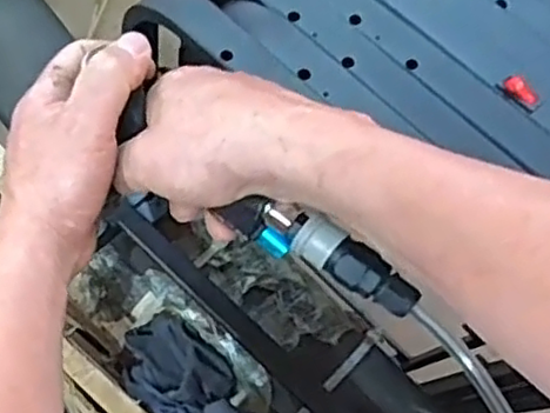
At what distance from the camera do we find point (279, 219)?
401 millimetres

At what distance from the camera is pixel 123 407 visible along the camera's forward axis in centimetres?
57.4

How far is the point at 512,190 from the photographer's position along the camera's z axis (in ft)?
1.086

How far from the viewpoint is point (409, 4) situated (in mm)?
570

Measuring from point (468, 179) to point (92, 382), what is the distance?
14.37 inches

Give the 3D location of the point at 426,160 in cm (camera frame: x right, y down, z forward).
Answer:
(5.9, -1.8, 33.8)

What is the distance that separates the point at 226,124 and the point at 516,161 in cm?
23.7

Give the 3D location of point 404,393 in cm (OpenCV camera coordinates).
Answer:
(9.8, 15.2, 62.1)

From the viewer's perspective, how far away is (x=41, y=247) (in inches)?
14.63

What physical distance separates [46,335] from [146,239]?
0.774 feet

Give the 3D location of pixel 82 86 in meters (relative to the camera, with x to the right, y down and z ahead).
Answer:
(-0.104, -0.065, 0.388)

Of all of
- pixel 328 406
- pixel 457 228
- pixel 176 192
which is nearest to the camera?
pixel 457 228

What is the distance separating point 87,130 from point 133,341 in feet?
0.950

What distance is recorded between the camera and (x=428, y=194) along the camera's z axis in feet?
1.091

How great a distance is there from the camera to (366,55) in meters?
0.536

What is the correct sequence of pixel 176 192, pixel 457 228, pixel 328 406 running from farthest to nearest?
1. pixel 328 406
2. pixel 176 192
3. pixel 457 228

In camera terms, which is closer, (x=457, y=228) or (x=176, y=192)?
(x=457, y=228)

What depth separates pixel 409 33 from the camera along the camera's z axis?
0.555 metres

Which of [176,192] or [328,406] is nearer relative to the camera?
[176,192]

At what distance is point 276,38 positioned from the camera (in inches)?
20.76

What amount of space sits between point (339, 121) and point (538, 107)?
0.812 ft

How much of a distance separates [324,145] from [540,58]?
279mm
